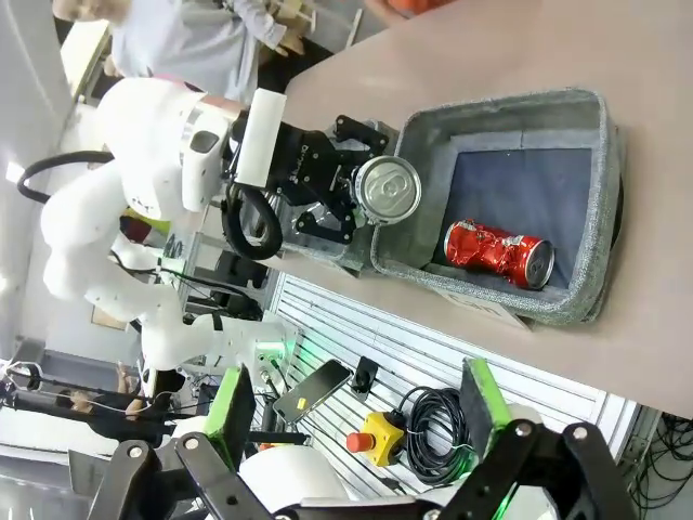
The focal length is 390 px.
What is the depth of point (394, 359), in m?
0.752
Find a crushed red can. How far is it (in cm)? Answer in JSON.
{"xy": [523, 259], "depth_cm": 36.7}
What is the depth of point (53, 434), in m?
2.574
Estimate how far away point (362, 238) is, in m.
0.556
